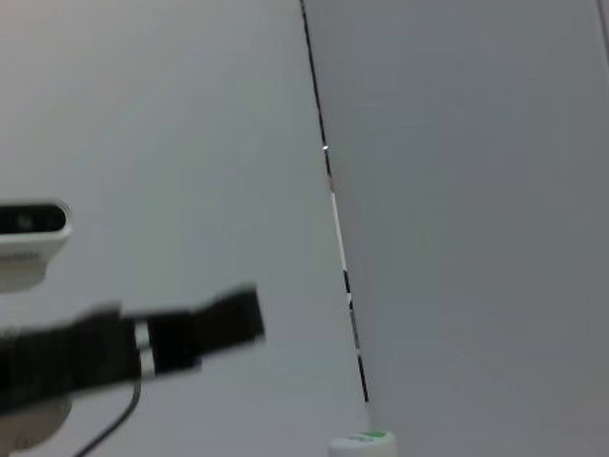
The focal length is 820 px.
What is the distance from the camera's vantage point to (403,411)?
0.901 meters

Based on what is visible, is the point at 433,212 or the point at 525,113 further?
the point at 433,212

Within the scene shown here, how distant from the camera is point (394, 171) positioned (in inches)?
34.41

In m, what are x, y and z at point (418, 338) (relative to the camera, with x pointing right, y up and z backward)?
(0.119, -0.115, -0.866)

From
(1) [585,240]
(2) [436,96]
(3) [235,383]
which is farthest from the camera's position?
(3) [235,383]

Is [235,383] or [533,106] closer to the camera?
[533,106]

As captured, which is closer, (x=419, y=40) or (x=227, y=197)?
(x=419, y=40)

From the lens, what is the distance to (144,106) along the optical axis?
2.980 feet

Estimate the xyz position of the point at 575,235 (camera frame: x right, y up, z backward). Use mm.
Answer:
(218, -6, -672)

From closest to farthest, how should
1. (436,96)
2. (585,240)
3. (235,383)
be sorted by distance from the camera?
(585,240)
(436,96)
(235,383)

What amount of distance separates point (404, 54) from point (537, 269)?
0.874 ft

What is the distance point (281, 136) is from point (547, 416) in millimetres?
437

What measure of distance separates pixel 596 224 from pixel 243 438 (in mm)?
451

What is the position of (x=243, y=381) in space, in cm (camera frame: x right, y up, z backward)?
(-6.8, -17.1, -91.0)

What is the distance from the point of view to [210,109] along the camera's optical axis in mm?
938

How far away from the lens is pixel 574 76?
0.658 m

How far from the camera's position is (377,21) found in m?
0.874

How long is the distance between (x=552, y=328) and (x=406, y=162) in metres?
0.239

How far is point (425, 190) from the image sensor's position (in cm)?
83.1

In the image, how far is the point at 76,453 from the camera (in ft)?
2.571

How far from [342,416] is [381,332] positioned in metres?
0.113

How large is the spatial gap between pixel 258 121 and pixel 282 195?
92mm

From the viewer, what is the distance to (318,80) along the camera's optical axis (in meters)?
0.989
